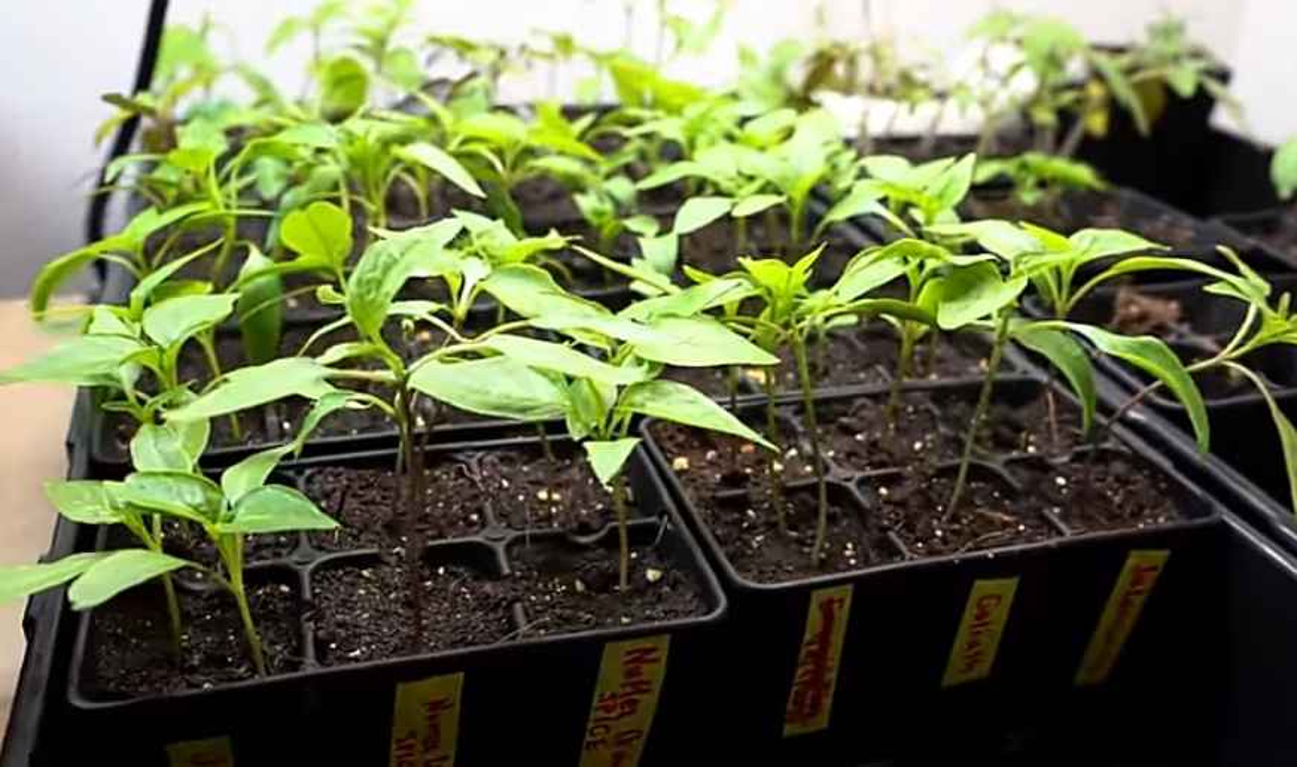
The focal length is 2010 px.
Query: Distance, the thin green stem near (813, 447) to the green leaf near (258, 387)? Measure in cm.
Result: 18.6 cm.
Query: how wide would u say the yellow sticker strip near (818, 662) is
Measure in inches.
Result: 0.5 in.
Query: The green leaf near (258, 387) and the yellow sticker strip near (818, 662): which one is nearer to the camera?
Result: The green leaf.
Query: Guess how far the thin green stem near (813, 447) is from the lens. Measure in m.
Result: 0.621 m.
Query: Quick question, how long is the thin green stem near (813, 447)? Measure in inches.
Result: 2.7 in.
